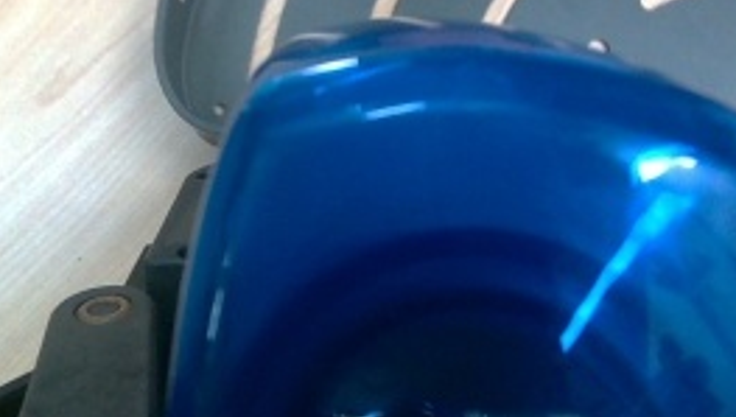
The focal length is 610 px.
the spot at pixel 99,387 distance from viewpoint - 2 in
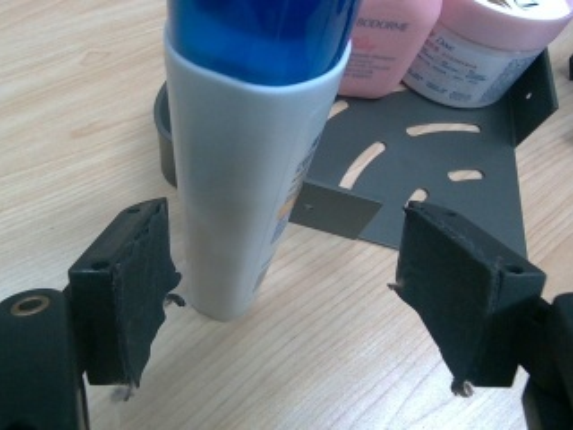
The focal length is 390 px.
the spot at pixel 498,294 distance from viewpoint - 3 in
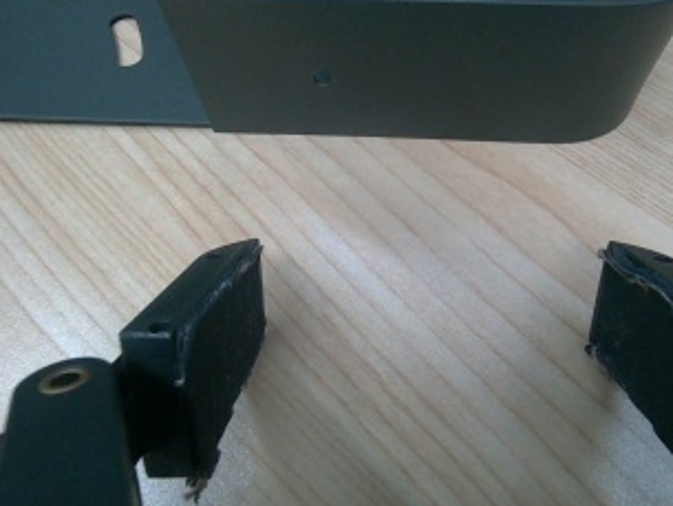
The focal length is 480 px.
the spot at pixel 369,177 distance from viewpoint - 5 in
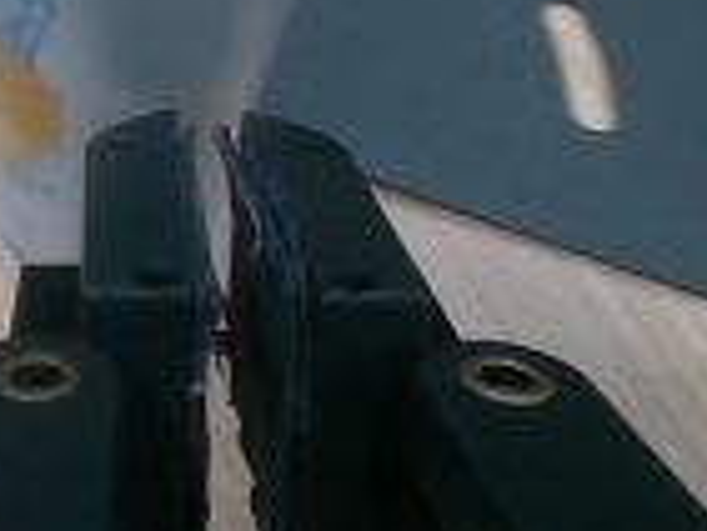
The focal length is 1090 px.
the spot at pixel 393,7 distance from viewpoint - 7 in
